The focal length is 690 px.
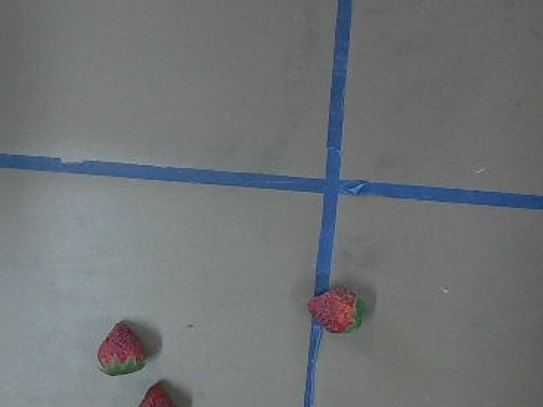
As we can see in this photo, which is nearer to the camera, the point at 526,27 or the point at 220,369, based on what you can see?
the point at 526,27

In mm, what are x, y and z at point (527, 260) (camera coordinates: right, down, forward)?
(183, 40, 480)

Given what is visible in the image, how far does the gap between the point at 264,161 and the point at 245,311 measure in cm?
10.9

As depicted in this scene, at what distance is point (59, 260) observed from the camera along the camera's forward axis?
499mm

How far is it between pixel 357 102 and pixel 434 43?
0.213 ft

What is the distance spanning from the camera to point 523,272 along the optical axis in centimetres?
48.1

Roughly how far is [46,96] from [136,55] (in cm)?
6.9

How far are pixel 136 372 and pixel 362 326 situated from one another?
6.69 inches

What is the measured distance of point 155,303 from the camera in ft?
1.64

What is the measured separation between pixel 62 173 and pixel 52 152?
1.6 centimetres

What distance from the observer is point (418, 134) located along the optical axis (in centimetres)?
47.7

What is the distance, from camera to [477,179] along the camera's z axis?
18.80 inches

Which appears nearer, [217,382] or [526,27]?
[526,27]

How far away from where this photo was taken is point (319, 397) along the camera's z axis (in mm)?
498

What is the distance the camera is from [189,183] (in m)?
0.49

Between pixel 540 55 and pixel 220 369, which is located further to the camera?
pixel 220 369

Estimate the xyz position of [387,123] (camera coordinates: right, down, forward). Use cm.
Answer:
(8.0, -5.6, 47.8)

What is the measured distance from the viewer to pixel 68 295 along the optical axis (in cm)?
50.1

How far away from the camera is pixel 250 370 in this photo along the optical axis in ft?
1.64

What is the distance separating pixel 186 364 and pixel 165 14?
0.25m

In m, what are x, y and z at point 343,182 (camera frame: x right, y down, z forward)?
(0.050, -0.015, 0.483)
